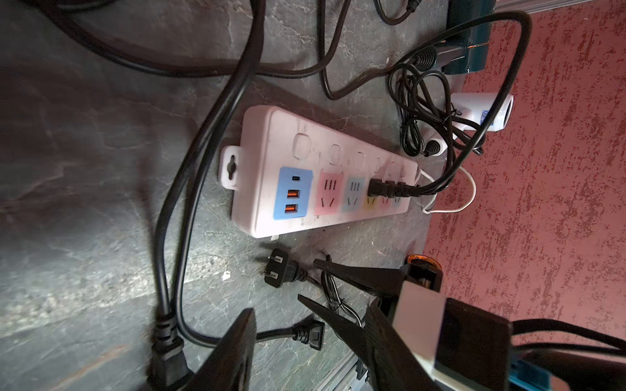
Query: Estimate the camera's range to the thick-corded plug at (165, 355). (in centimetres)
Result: The thick-corded plug at (165, 355) sits about 12.5 centimetres away.
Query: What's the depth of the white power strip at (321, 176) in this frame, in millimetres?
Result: About 176 millimetres.
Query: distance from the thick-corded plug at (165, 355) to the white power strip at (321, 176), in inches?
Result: Straight line: 5.7 inches.
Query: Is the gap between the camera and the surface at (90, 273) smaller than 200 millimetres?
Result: yes
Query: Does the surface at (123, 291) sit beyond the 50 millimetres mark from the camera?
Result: yes
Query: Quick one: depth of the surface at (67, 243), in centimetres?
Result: That's 9.8 centimetres.
